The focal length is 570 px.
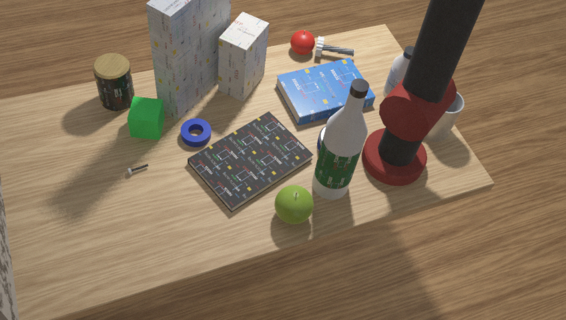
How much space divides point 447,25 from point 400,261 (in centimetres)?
115.7

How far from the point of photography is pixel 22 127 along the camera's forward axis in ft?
3.88

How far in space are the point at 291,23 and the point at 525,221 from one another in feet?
4.17

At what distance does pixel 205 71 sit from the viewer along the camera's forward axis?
122.3 centimetres

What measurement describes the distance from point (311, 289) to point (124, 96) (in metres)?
0.92

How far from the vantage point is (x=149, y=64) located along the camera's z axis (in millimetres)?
2291

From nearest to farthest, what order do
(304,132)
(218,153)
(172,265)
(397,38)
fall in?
(172,265), (218,153), (304,132), (397,38)

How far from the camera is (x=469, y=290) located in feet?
6.07

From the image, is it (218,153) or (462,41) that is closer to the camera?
(462,41)

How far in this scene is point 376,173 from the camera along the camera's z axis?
3.858 ft

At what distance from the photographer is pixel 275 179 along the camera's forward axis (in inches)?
45.23

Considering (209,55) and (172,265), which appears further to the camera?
(209,55)

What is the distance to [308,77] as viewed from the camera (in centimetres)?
130.5

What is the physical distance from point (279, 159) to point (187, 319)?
76.6 cm

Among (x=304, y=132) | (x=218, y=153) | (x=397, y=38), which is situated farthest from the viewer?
(x=397, y=38)

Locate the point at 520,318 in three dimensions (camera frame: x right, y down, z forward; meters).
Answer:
(0.760, 0.508, 1.811)

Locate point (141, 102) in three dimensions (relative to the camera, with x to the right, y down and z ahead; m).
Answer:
(-0.293, -0.120, 1.174)

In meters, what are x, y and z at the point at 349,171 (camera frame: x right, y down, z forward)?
(0.127, 0.021, 1.078)

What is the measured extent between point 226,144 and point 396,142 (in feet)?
1.15

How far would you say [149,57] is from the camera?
2315 millimetres

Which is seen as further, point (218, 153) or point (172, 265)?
point (218, 153)

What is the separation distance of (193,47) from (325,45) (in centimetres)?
38.3

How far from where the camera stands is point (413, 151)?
114.0cm
